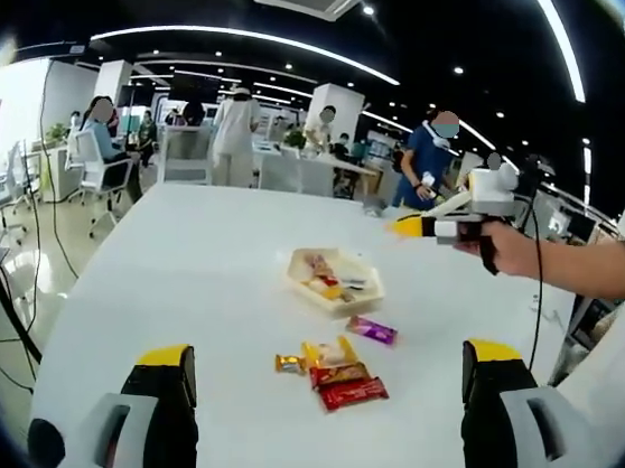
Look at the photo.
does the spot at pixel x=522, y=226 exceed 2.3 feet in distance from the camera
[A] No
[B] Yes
B
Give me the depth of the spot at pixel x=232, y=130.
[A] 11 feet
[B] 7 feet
B
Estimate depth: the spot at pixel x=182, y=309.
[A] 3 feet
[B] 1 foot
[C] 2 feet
B
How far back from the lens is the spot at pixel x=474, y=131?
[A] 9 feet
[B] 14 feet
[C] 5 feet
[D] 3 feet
B
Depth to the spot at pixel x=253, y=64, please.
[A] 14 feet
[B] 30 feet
A
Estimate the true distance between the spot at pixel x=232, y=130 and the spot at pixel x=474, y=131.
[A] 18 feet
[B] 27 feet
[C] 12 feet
A
